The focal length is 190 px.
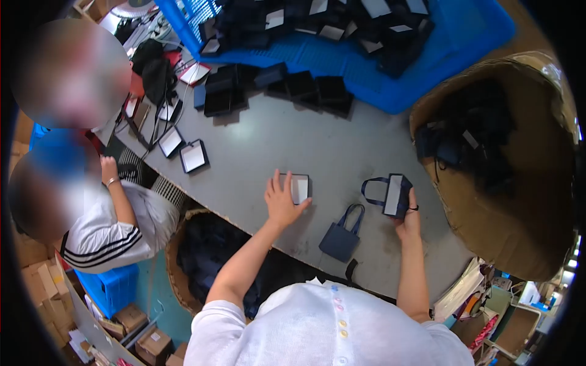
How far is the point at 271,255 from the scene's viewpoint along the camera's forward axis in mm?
673

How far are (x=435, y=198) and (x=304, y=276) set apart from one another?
574 millimetres

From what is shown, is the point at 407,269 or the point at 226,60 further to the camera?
the point at 226,60

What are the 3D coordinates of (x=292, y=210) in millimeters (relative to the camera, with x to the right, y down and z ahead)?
(-22, 62, 483)

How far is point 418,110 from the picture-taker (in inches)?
18.90

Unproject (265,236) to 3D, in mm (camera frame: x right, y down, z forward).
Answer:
(-83, 116, 427)

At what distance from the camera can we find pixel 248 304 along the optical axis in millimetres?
378

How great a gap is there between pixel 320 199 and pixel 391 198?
8.99 inches

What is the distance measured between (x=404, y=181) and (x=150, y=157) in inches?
31.73

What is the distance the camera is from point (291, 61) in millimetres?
549

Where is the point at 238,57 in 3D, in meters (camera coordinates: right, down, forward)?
(-0.228, -0.470, 0.541)

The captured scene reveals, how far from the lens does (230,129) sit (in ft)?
1.836

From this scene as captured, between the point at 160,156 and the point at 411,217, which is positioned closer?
the point at 411,217

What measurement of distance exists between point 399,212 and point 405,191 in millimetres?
53

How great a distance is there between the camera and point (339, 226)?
566 mm

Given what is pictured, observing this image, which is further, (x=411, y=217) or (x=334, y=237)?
(x=334, y=237)

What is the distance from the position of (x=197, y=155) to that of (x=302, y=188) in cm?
34.6

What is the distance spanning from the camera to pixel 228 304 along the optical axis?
0.856 feet

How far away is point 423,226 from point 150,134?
1.102 metres

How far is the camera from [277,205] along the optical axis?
19.26 inches

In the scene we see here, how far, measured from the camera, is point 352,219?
1.924ft
